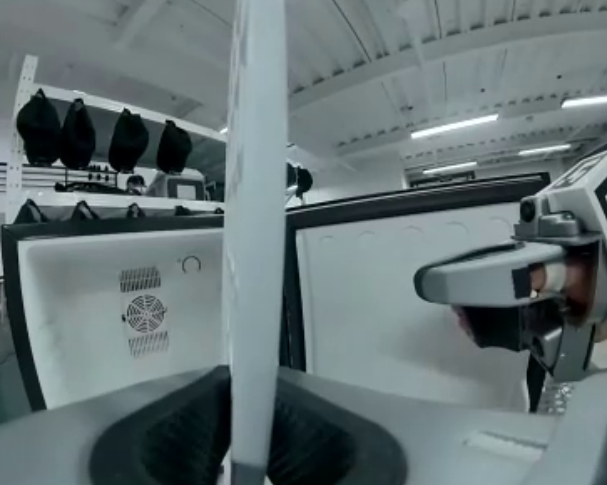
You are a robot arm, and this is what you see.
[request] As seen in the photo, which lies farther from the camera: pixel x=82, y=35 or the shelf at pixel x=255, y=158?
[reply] pixel x=82, y=35
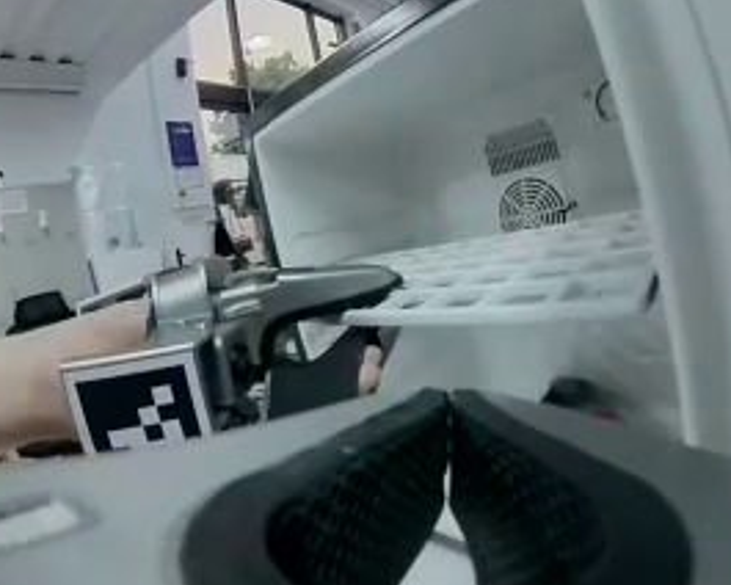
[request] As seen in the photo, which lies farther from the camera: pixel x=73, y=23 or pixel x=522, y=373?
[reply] pixel x=73, y=23
